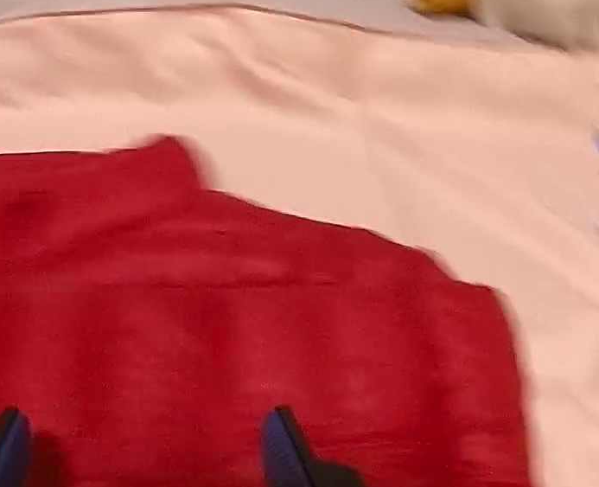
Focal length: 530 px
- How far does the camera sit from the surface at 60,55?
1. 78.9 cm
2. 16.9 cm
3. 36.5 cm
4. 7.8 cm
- 3
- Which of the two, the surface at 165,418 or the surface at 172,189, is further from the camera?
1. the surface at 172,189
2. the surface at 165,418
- 1
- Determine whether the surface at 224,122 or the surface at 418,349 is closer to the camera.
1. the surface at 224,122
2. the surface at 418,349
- 2
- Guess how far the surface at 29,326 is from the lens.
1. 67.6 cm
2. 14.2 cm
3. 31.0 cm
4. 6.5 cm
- 2
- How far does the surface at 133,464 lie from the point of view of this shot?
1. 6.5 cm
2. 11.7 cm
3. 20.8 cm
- 2
